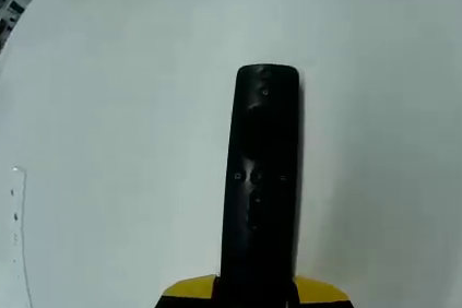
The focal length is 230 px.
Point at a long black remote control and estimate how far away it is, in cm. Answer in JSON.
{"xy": [257, 274], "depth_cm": 10.5}
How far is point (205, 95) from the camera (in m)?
0.14
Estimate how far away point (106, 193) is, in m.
0.14
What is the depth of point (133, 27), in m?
0.17
